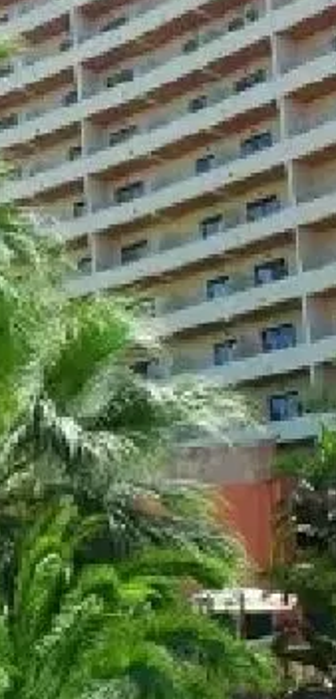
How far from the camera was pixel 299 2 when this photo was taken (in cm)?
5855

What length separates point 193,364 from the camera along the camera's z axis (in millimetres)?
62743

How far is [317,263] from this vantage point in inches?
2286

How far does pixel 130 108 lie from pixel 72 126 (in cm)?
349

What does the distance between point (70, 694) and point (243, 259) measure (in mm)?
49438

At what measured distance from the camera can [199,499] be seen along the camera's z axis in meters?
16.9

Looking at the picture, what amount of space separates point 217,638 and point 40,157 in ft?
199

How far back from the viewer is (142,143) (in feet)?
214

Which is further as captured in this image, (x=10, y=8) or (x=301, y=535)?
(x=10, y=8)

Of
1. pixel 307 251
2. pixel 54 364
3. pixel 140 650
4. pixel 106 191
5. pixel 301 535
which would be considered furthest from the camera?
pixel 106 191

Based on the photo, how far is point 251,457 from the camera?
51.1m

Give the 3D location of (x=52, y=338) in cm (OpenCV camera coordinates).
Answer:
(-109, -10, 1525)

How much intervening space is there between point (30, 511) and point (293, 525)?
2166 cm

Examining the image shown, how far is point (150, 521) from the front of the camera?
53.8 ft

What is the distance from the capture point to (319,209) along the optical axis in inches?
2227

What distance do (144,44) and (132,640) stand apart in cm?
5699

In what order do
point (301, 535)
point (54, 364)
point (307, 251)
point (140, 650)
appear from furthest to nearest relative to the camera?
point (307, 251)
point (301, 535)
point (54, 364)
point (140, 650)

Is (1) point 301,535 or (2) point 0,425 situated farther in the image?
(1) point 301,535

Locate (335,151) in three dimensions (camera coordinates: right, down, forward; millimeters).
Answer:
(5930, -6972, 57925)

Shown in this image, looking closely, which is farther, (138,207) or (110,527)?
(138,207)

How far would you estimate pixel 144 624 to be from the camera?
13.0m

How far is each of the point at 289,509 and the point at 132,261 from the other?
3166 cm

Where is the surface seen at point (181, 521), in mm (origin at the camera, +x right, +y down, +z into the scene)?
(144, 1784, 16607)
